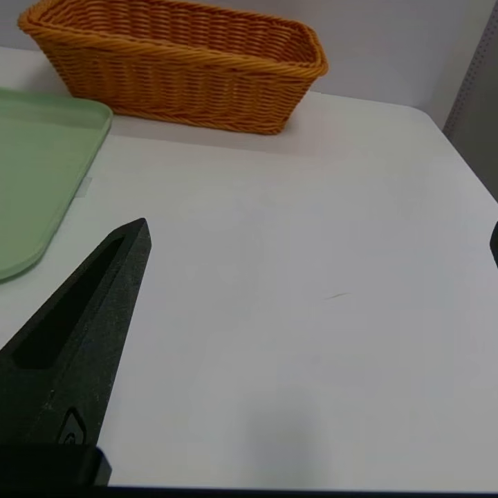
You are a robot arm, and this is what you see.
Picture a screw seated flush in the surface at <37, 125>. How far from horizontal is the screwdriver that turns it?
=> 89°
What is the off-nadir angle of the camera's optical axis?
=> 51°
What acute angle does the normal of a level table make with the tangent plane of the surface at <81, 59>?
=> 30°
